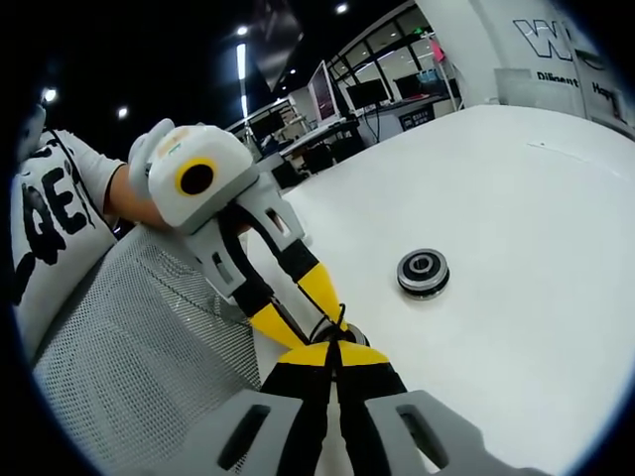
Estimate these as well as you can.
[request] Estimate how far from the lens the spot at (266, 347) is.
[reply] 17.7cm
[request] Please report how much more distance separates the camera from the spot at (260, 356) than from the spot at (210, 177).
[reply] 5.7cm
[request] Estimate the camera's range to the spot at (424, 223).
[reply] 21.7cm
[request] The spot at (488, 274) — depth?
[reply] 13.0cm
[request] Measure the spot at (190, 223) to the spot at (210, 177), straight line.
[reply] 4.1cm
[request] Report the point-to-point distance between the spot at (488, 274) and the spot at (266, 347).
[reply] 20.7cm
[request] Can you tell how far the spot at (190, 223) is from the camera?
[reply] 12.9cm
[request] How far apart are the spot at (207, 211) and the spot at (260, 356) in real space, point to point?
[reply] 13.7cm
